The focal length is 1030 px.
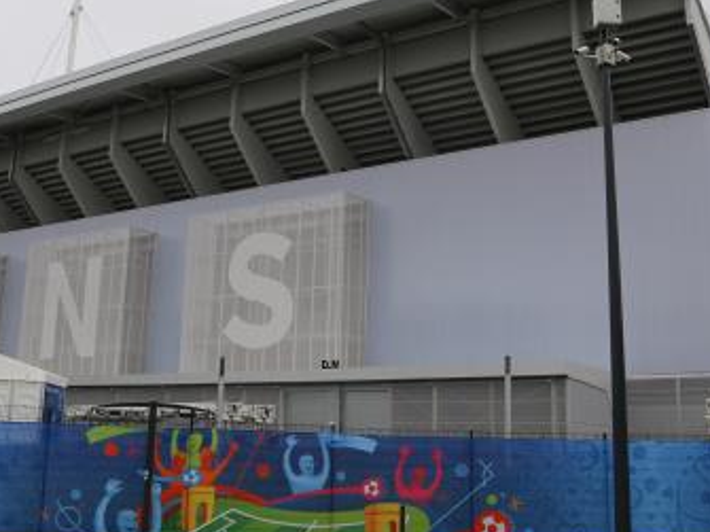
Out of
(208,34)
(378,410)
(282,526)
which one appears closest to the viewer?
(282,526)

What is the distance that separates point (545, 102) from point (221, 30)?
40.3 feet

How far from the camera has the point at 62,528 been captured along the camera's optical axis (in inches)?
735

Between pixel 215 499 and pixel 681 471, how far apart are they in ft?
29.5

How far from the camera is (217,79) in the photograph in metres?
42.1

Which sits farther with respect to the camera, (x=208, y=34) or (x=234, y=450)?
(x=208, y=34)

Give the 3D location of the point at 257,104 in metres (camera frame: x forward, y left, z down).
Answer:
(40.85, 3.90, -6.45)

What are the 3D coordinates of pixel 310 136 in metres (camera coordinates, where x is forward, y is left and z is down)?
(41.18, 1.79, -5.20)

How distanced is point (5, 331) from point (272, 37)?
20239 mm

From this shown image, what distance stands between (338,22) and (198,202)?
10.5 metres

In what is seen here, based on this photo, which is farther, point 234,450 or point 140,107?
point 140,107

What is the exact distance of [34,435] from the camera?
62.4 ft

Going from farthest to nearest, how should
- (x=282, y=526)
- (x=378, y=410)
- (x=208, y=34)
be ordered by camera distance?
1. (x=208, y=34)
2. (x=378, y=410)
3. (x=282, y=526)

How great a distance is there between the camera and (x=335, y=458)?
19.0 m

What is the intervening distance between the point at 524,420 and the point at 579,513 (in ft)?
31.7

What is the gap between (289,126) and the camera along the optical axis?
41.5m

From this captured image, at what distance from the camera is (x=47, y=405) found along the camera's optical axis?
85.3 ft

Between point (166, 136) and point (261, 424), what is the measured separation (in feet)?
52.0

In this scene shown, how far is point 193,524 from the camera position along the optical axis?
1831 cm

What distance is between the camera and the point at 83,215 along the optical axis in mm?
49153

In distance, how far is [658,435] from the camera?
95.8 feet

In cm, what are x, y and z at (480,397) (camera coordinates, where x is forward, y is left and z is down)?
(3021, -360, 376)
